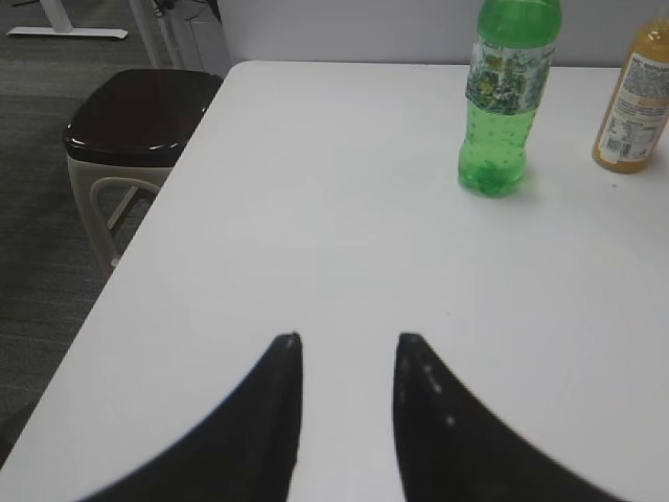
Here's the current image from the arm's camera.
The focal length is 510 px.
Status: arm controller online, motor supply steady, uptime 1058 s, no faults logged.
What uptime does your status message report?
1058 s
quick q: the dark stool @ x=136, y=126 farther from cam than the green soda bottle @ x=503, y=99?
Yep.
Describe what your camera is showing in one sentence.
A white table with a green bottle and an amber-coloured bottle near its far edge, a dark-seated stool on the floor to the left, and two dark gripper fingers in the foreground.
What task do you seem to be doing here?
Probably picking up a bottle
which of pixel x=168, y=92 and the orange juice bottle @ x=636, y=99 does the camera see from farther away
Pixel x=168, y=92.
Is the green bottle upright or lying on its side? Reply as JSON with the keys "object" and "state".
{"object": "green bottle", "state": "upright"}
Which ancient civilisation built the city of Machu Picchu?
The Inca
